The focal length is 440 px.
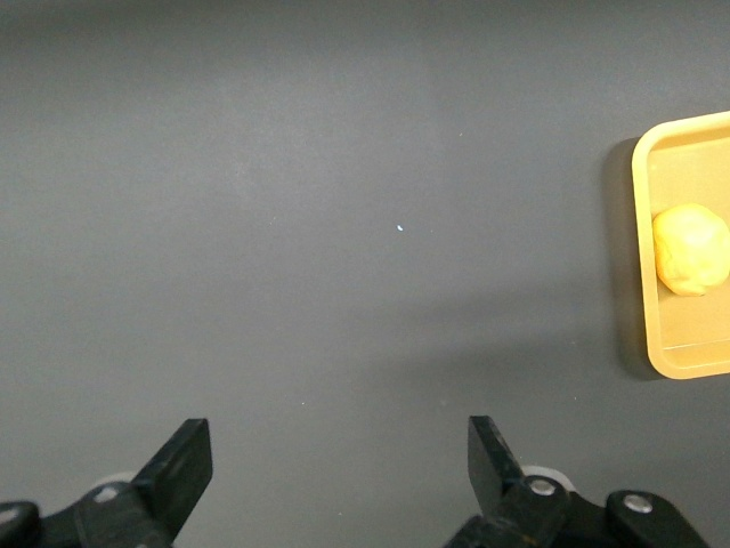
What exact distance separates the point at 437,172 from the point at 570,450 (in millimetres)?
340

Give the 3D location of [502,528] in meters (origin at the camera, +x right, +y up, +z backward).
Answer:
(0.026, -0.048, -0.085)

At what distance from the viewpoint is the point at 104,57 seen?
17.85 inches

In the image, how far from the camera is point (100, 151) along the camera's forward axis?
464 millimetres

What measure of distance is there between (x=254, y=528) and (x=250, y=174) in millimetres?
402

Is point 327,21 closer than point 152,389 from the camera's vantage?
Yes

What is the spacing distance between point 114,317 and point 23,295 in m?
0.10

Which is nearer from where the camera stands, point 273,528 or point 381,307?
point 381,307

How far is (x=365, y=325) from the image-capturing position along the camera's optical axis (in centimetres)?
47.9

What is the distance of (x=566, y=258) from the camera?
46.5 centimetres

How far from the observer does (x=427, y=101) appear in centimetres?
45.0

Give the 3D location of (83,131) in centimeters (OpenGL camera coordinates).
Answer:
(-30.1, 15.5, -46.3)

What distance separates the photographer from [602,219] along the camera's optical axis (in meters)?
0.46

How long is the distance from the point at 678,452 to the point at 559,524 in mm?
516

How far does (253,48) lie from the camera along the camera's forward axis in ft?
1.47

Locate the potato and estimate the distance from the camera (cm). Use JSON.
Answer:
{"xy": [689, 248], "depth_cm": 42.4}

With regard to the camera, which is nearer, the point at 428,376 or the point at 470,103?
the point at 470,103

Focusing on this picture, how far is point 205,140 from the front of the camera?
461mm
